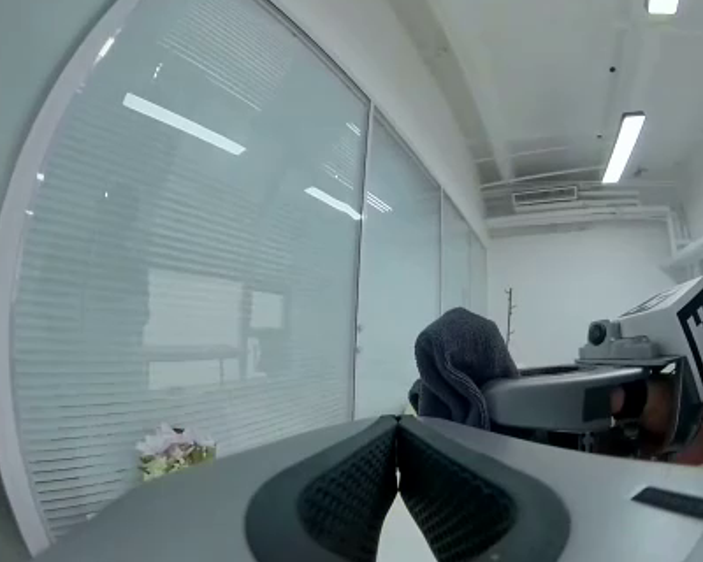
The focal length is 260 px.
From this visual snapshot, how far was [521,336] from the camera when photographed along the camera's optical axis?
10.674ft

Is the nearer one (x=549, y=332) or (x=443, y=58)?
(x=443, y=58)

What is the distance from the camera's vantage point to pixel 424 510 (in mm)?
76

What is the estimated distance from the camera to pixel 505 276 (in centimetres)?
355.0

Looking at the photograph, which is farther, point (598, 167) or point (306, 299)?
point (598, 167)

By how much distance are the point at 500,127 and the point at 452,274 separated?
1.806m

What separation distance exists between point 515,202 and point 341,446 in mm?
3877

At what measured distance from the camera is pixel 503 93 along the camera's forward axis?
2.002m

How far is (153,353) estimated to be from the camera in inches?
21.65

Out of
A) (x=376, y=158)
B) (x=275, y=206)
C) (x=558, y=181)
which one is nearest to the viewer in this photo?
(x=275, y=206)

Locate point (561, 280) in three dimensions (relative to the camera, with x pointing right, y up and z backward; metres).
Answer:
(2.931, 0.026, -3.027)

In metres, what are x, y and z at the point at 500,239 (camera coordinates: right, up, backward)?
(2.295, 0.664, -3.698)

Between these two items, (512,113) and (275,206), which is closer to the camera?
(275,206)

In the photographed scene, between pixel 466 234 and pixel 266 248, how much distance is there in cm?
247.9

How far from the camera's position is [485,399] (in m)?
0.128

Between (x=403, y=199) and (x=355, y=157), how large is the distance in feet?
1.538

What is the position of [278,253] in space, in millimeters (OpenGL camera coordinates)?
(-238, 89, -863)

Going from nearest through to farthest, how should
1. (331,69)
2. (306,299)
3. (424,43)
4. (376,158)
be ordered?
1. (306,299)
2. (331,69)
3. (376,158)
4. (424,43)

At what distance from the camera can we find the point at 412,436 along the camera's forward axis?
8.8cm

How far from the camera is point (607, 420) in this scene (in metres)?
0.088

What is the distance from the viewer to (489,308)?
361.0 cm

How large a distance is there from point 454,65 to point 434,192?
1.307 meters

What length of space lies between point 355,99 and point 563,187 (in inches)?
118.56
